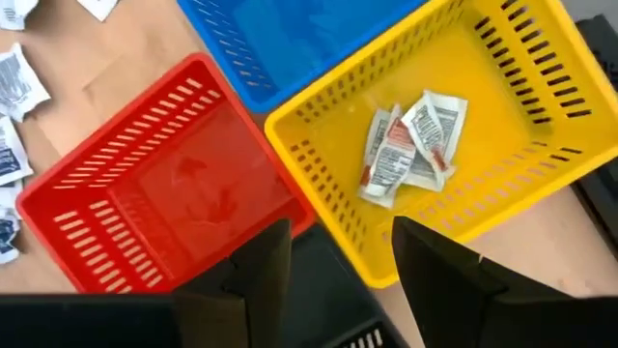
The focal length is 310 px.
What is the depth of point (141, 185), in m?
0.237
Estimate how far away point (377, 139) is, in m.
0.208
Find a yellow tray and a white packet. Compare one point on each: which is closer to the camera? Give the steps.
Yellow tray: at (494, 52), depth ≈ 19.1 cm
White packet: at (24, 93), depth ≈ 23.3 cm
Comparison: 19.1 < 23.3
Closer: yellow tray
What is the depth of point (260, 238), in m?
0.085
